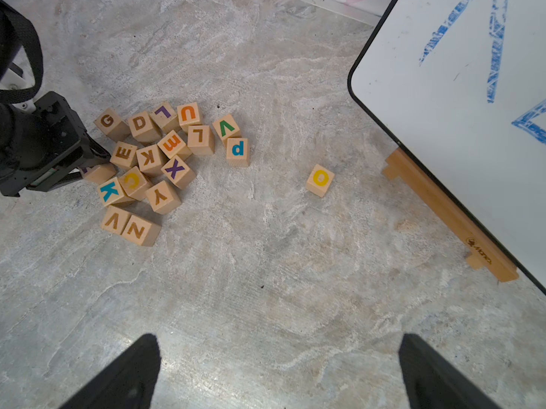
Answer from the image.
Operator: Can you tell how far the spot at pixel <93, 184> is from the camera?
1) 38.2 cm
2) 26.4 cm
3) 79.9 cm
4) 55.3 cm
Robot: 1)
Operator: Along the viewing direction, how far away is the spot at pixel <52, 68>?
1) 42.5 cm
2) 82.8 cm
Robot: 1)
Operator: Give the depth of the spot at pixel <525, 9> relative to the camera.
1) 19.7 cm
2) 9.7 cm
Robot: 1)
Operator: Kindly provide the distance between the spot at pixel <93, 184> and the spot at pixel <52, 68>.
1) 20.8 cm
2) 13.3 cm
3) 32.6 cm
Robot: 1)
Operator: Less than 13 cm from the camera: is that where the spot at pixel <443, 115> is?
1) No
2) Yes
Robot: 1)
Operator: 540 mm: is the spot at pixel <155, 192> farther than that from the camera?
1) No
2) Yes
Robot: 1)
